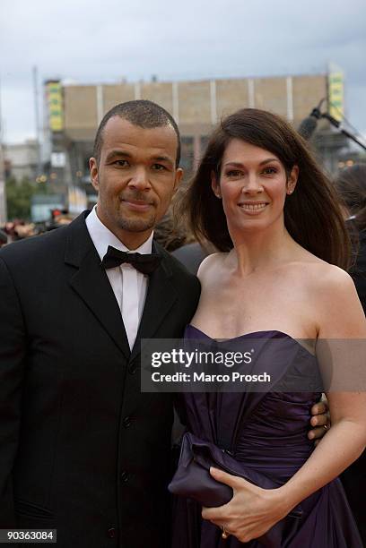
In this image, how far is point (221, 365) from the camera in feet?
8.21

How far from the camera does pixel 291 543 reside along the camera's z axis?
2387mm

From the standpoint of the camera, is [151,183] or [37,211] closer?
[151,183]

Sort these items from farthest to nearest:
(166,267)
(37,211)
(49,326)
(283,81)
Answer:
(283,81)
(37,211)
(166,267)
(49,326)

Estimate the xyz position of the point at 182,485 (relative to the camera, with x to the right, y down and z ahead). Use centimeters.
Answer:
(0, 71, 221)

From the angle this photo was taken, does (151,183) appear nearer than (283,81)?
Yes

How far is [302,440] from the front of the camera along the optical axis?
2.42 meters

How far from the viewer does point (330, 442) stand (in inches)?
91.0

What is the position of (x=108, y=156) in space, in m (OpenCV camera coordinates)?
(-0.27, -0.43, 2.43)

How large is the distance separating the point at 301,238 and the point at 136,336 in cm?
94

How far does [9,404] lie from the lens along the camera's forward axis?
2.23 m

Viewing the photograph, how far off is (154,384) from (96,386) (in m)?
0.25

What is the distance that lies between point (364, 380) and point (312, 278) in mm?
416

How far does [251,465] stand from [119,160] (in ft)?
3.94

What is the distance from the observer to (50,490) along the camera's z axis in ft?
7.48

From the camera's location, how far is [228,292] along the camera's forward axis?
9.02 ft

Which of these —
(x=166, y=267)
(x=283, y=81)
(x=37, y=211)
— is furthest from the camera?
(x=283, y=81)

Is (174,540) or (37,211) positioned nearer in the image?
(174,540)

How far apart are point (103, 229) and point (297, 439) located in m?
1.05

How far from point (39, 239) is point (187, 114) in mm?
55112

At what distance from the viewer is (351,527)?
8.23 feet

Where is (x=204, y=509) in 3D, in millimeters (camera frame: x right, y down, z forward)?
(74, 799, 2250)

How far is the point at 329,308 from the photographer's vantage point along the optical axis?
2.38 m
